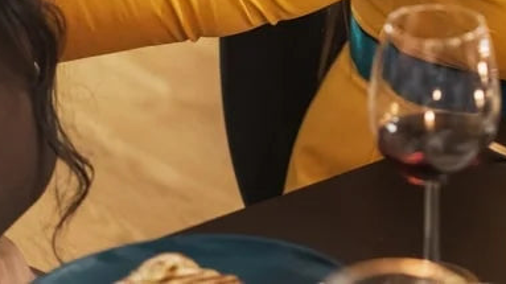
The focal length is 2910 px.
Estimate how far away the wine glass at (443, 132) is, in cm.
192.2
